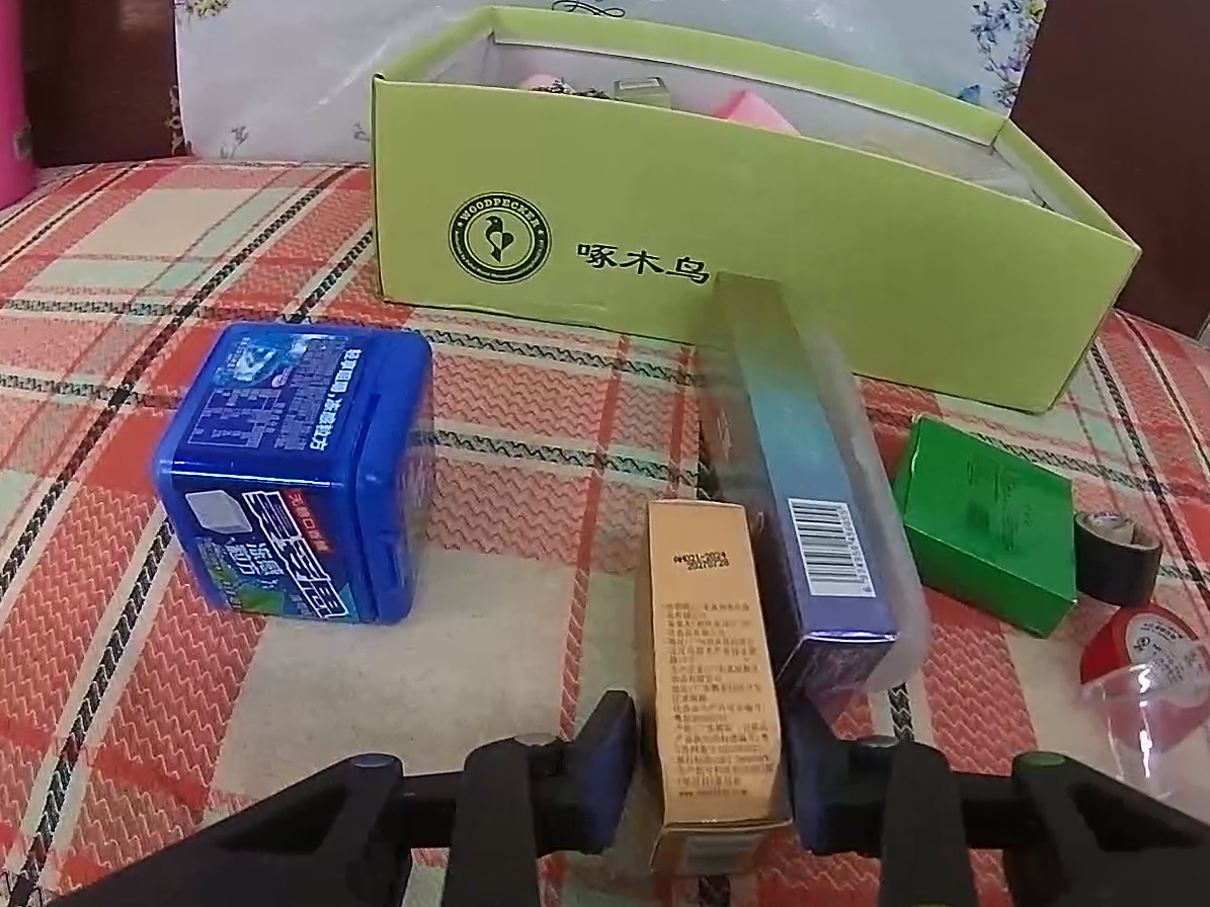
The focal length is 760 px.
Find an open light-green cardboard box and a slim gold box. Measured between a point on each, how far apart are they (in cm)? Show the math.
Open light-green cardboard box: pixel (720, 247), depth ≈ 24.6 cm
Slim gold box: pixel (712, 652), depth ≈ 14.2 cm
Difference across the image ≈ 11.9 cm
Depth difference = 24.6 − 14.2 = 10.4 cm
Total distance = √(difference across the image² + depth difference²) = √(11.9² + 10.4²) = 15.8 cm
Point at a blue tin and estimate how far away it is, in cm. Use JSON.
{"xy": [300, 470], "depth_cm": 13.4}
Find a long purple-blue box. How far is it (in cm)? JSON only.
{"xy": [801, 490], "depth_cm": 17.8}
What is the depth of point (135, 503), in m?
0.175
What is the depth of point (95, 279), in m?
0.236
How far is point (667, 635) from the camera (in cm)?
14.4
